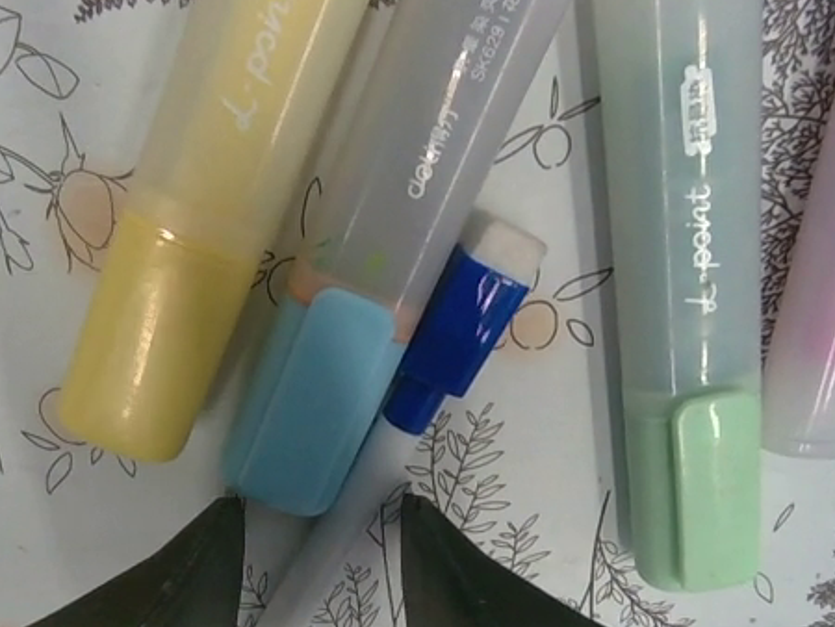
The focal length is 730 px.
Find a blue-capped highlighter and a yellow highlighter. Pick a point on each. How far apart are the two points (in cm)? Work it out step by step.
Blue-capped highlighter: pixel (472, 28), depth: about 10.8 cm
Yellow highlighter: pixel (271, 28), depth: about 10.6 cm
Gap across the image: about 3.0 cm
Depth gap = 10.8 - 10.6 = 0.2 cm
Total distance = sqrt(gap across the image^2 + depth gap^2) = sqrt(3.0^2 + 0.2^2) = 3.0 cm
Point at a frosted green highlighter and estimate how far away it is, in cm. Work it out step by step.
Location: (680, 28)
Edges: (616, 277), (759, 277)
Size in pixels = 759 - 616 = 143 px
True size: about 2.3 cm
Distance from the camera = focal length * true size / size in pixels = 730 * 2.3 / 143 = 11.7 cm
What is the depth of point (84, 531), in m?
0.155
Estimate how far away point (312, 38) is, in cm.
10.6
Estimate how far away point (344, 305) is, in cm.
11.9
